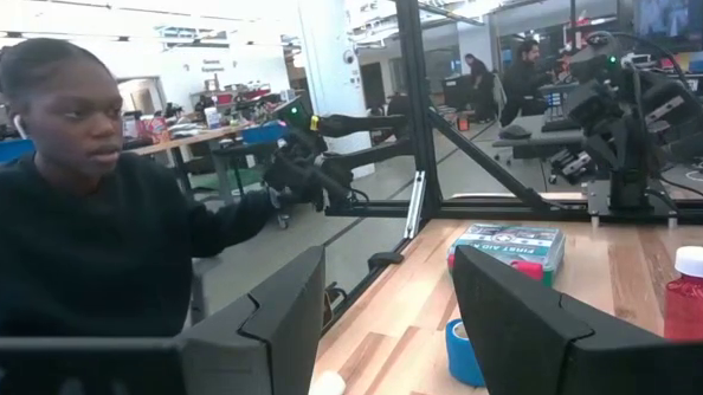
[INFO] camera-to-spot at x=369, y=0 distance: 4257 mm
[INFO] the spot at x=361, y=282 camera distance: 634 mm
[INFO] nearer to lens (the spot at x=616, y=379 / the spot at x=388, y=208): the spot at x=616, y=379
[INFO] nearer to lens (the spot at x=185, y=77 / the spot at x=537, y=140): the spot at x=537, y=140
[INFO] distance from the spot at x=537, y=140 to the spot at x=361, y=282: 834 mm
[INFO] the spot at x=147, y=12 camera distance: 4014 mm
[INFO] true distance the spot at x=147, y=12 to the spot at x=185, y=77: 727 mm
